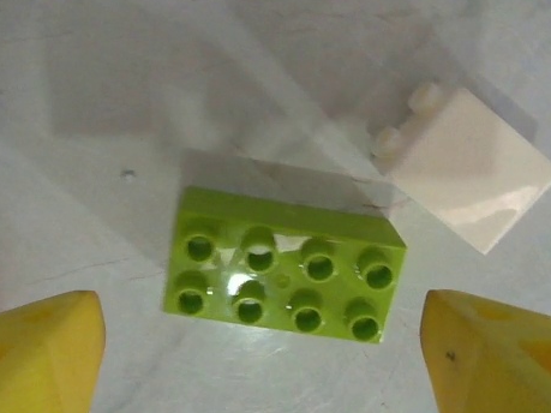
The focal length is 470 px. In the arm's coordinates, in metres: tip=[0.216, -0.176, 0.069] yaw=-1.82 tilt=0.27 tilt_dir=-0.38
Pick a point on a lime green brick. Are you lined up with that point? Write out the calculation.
Lime green brick: pixel (286, 267)
Going straight down, the gripper lands at: (255, 247)
Error right in the image ≈ 0.008 m
Error up in the image ≈ -0.007 m
Image right, in the arm's axes = (cos(yaw), sin(yaw)) = (cos(-1.82), sin(-1.82)) = (-0.247, -0.969)
Image up, in the arm's axes = (-sin(yaw), cos(yaw)) = (0.969, -0.247)
Move = error right × image right + error up × image up = 0.008 × (-0.247, -0.969) + (-0.007) × (0.969, -0.247) = (-0.009, -0.006) m
Goal = tip + move = (0.216, -0.176) + (-0.009, -0.006) = (0.207, -0.182) m
Length of the move = √((-0.009)² + (-0.006)²) = 0.011 m
Lined up (within 0.02 m)? 0.011 < 0.02, so yes
